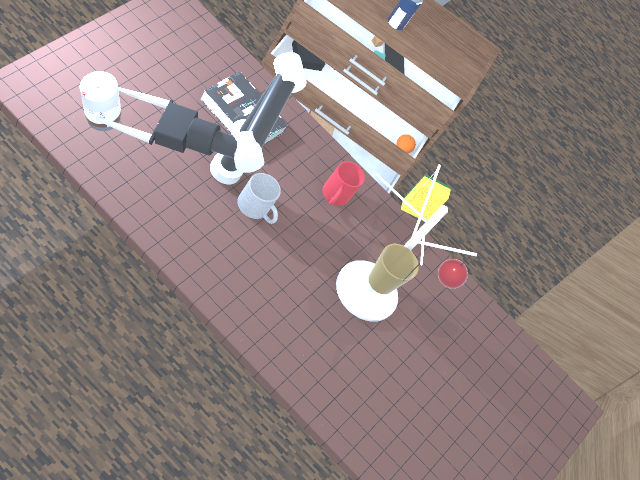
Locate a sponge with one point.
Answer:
(421, 195)

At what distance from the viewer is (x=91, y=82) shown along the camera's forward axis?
227.3cm

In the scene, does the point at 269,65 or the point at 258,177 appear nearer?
the point at 258,177

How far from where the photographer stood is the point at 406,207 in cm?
265.5

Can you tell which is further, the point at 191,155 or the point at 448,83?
the point at 448,83

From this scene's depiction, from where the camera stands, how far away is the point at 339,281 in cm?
261.8

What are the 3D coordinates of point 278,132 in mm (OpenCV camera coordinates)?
(-102, -263, 2764)

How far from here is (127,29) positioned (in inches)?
108.61

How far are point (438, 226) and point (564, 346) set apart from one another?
3.129 ft

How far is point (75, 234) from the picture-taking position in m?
3.469

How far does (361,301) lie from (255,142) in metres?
0.531

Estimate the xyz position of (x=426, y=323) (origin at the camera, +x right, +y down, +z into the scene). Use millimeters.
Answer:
(253, 198, 2678)

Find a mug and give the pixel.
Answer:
(343, 183)

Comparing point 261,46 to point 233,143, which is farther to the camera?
point 261,46

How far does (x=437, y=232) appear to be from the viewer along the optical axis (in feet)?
13.388

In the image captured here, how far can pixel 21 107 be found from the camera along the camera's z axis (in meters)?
2.519

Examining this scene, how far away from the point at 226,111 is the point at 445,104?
1.223 m

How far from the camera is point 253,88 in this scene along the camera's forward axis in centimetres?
278.3

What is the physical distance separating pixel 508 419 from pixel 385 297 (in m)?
0.404
